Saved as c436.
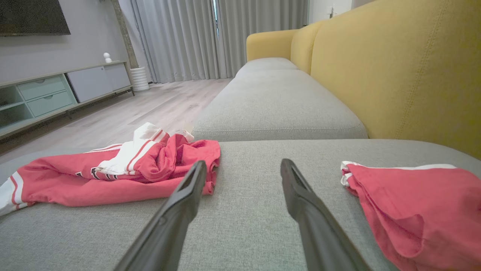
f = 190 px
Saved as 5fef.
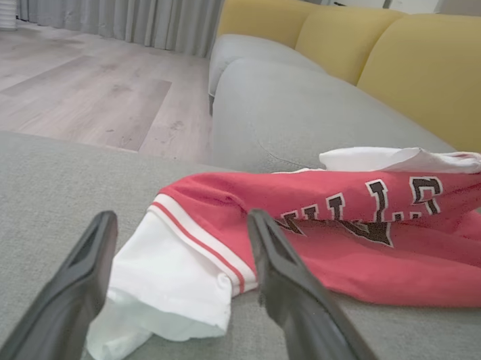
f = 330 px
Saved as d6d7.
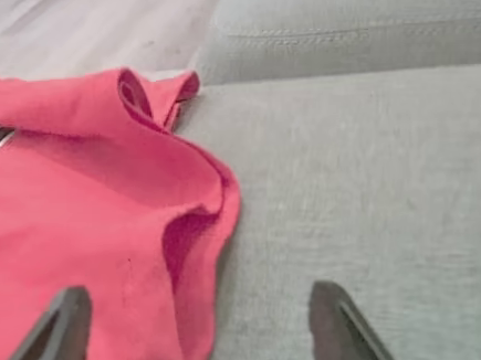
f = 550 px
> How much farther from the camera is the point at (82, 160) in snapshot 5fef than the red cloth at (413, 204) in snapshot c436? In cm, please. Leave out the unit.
17.5
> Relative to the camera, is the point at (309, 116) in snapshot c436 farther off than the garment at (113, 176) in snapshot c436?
yep
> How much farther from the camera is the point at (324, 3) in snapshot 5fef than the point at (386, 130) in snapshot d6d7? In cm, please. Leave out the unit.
311.4
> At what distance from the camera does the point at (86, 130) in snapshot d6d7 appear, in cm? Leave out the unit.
23.9
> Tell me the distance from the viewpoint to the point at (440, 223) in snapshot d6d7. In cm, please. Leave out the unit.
17.9
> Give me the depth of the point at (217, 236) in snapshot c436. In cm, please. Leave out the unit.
19.0
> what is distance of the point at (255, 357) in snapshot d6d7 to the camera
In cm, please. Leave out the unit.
14.7
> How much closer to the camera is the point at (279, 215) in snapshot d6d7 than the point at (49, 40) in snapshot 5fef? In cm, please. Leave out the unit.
235.1
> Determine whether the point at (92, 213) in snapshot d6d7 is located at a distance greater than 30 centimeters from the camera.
nope
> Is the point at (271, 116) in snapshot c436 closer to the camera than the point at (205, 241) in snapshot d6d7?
nope
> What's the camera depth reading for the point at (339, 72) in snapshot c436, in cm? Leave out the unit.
80.6
